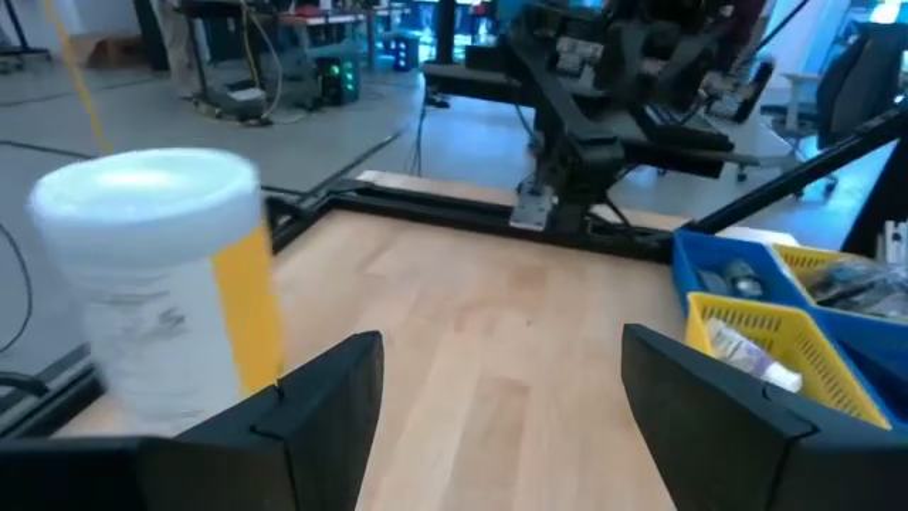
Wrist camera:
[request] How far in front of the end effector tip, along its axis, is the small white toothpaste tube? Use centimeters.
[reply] 27.2 cm.
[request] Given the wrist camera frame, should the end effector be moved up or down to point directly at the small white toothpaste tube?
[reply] Down.
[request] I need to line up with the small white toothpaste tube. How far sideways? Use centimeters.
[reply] Right by 24.5 cm.
